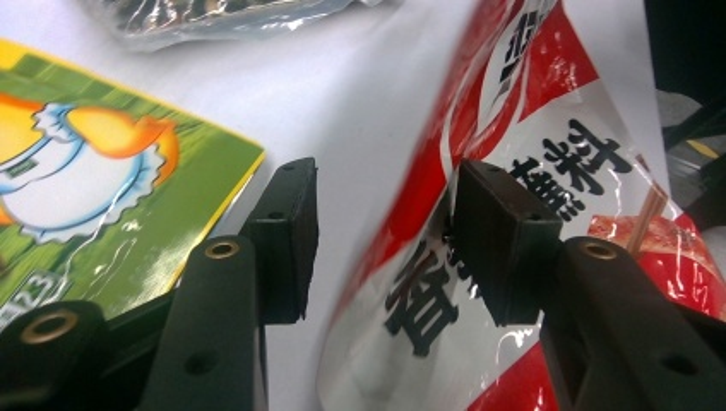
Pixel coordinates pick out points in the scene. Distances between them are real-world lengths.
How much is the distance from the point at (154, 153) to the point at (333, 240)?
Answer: 0.069 m
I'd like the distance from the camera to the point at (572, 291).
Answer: 0.066 m
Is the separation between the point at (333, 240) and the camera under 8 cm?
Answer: Nope
